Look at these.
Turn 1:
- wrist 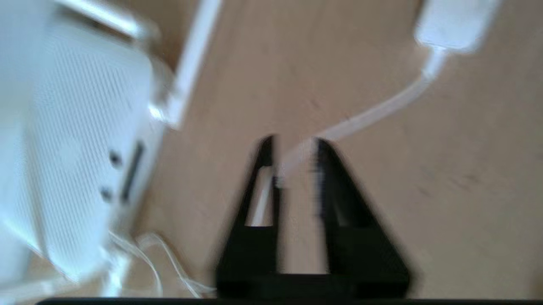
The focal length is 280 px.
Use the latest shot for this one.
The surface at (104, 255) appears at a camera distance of 244 mm.
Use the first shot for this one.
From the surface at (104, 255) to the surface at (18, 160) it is 120 mm.
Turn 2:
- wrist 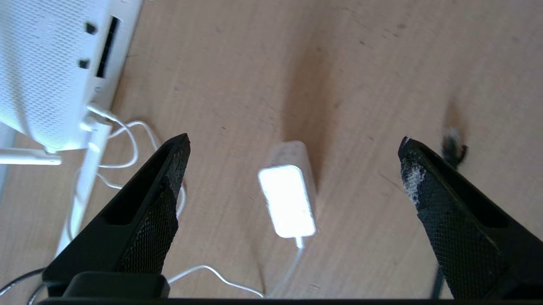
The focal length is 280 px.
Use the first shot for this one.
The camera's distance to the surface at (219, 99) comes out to 250 mm.
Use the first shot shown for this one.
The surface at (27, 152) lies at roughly 252 mm from the camera.
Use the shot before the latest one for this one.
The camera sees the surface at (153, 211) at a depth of 268 mm.
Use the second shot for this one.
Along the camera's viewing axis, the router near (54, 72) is 256 mm out.
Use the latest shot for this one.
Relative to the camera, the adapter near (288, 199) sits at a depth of 184 mm.
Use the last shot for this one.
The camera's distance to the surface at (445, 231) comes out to 86 mm.
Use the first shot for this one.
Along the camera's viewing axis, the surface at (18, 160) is 251 mm out.
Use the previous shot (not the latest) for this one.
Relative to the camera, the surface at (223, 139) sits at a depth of 247 mm.
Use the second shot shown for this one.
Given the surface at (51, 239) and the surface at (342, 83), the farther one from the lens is the surface at (51, 239).
